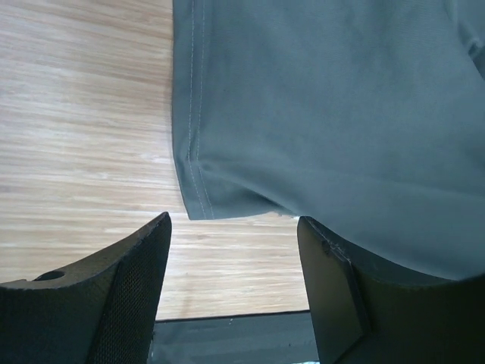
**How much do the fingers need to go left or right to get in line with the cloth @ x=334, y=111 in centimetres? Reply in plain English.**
With respect to the gripper tips, the lateral displacement of the cloth @ x=334, y=111 is 7.8 centimeters right.

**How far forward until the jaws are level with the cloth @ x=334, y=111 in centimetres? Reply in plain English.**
Counting only the direction the gripper points, the cloth @ x=334, y=111 is ahead of the jaw tips by 11.5 centimeters.

